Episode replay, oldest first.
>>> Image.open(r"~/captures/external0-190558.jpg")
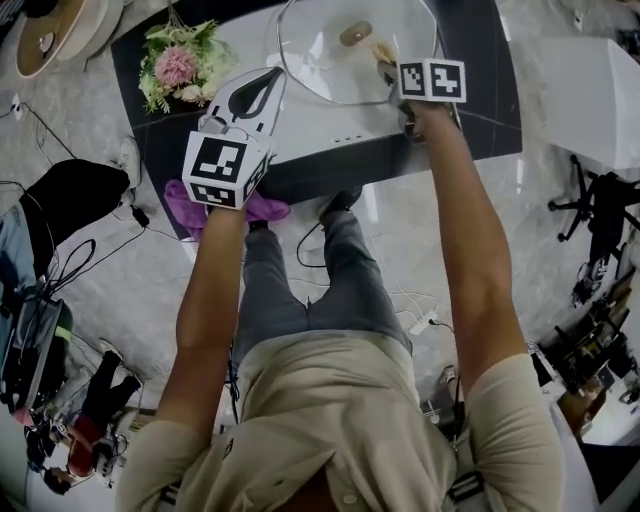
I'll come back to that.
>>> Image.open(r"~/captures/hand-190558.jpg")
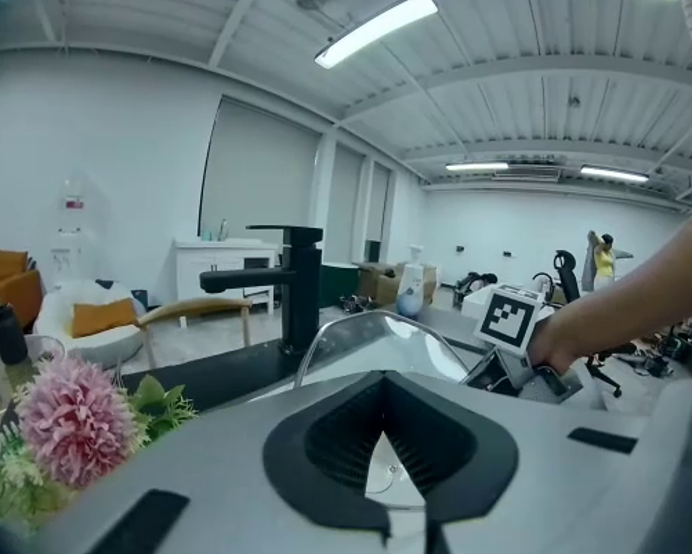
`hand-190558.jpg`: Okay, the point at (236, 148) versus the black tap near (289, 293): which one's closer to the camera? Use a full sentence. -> Between the point at (236, 148) and the black tap near (289, 293), the one more in the foreground is the black tap near (289, 293).
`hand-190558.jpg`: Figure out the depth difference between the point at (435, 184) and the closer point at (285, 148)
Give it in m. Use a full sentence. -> How much farther the point at (435, 184) is than the point at (285, 148) from the camera: 1.65 m.
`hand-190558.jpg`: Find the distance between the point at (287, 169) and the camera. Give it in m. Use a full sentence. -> Seen from the camera, the point at (287, 169) lies at a depth of 2.74 m.
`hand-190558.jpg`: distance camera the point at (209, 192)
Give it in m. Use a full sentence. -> Seen from the camera, the point at (209, 192) lies at a depth of 2.15 m.
